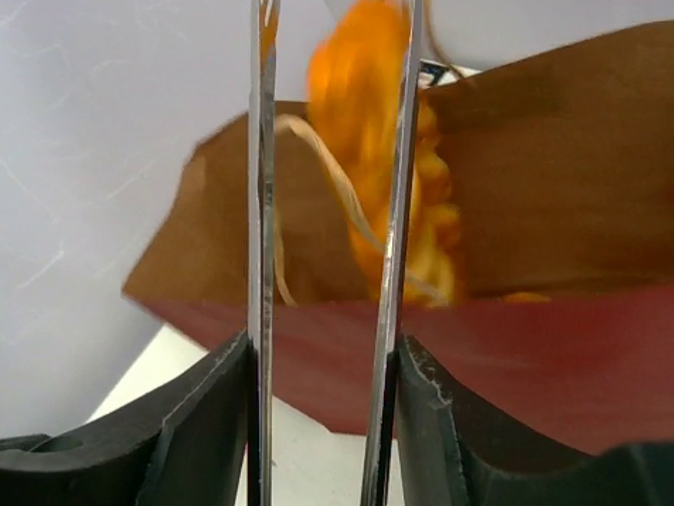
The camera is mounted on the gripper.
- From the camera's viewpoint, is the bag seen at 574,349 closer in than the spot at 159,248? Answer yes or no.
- yes
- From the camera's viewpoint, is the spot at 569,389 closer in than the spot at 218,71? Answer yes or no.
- yes
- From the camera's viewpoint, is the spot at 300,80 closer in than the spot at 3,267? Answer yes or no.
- no
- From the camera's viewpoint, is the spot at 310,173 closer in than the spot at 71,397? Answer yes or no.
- yes
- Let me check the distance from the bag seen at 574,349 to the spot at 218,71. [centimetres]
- About 55.3 cm.
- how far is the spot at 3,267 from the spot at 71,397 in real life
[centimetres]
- The distance is about 19.3 cm.
